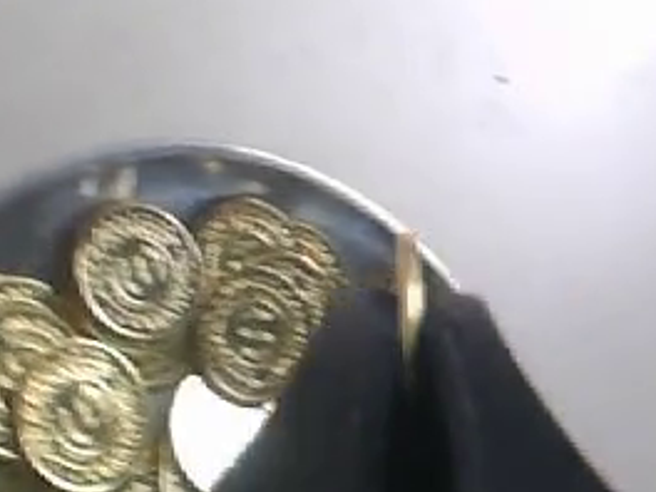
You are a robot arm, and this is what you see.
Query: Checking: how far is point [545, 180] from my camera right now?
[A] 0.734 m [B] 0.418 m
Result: B
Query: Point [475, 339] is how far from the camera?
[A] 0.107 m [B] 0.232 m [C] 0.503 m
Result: A
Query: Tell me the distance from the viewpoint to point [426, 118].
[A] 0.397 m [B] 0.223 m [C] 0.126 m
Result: A
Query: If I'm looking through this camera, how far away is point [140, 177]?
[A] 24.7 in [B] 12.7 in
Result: B
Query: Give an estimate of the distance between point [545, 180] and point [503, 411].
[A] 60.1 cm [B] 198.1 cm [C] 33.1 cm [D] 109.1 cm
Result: C
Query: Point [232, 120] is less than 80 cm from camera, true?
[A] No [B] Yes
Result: B
